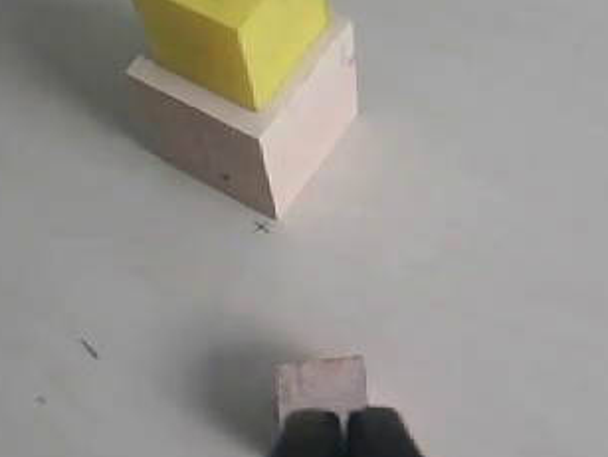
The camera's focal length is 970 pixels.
The actual distance between the small cube located at column 321, row 382 and the point at column 371, row 127 is close to 16.7 cm.
The actual distance between the point at column 10, row 394 and the point at column 391, row 192 is close to 21.5 cm.
The actual distance between the point at column 355, row 365 and the point at column 393, row 74 is close to 19.4 cm.
The actual distance between the point at column 161, row 143 and the point at column 157, row 238 is close to 5.0 cm.
Seen from the camera, the point at column 391, row 192 lies at a depth of 51.5 cm.
The distance between the lens and the point at column 393, row 74 is 55.1 cm.
